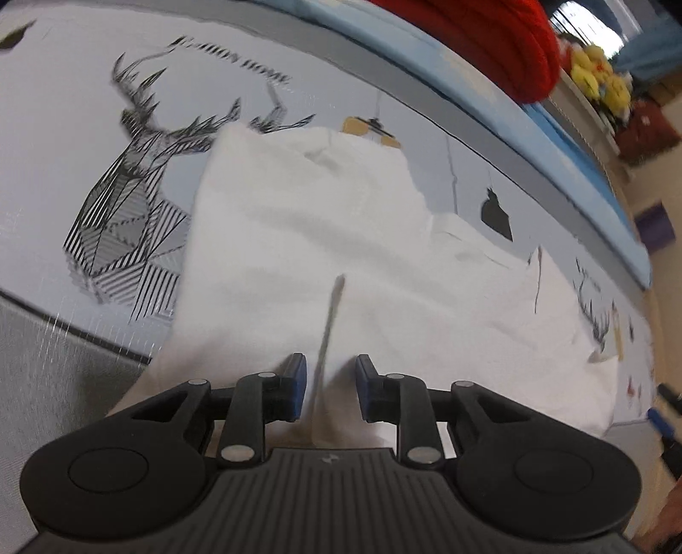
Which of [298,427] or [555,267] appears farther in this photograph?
[555,267]

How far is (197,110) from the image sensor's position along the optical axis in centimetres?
19.6

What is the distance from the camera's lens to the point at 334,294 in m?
0.179

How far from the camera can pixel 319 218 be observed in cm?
18.2

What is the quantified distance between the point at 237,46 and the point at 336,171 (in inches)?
7.63

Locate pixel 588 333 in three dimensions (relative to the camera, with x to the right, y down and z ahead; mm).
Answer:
(387, 73, 362)

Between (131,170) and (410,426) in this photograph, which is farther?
(131,170)

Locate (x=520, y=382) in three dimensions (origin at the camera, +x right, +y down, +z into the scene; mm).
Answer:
(175, 91, 250)

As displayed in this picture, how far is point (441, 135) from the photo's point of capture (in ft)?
1.077

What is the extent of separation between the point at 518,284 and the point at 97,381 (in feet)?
1.200

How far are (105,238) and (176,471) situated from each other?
5.85 inches

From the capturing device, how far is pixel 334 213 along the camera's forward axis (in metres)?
0.188

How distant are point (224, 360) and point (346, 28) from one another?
0.420 meters

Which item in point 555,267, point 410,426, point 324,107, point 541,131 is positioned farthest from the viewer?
point 541,131

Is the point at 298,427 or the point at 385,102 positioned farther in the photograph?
the point at 385,102

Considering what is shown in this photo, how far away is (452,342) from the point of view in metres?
0.215

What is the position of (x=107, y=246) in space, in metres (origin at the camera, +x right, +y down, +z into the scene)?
(-0.126, -0.022, 0.144)

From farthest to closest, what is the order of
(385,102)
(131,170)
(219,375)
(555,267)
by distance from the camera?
(555,267), (385,102), (131,170), (219,375)

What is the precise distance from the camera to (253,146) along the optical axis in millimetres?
172

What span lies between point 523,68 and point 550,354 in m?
0.547

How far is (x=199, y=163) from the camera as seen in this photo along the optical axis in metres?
0.185

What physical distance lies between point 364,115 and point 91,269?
26.3cm

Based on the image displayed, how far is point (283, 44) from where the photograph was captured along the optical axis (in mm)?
267
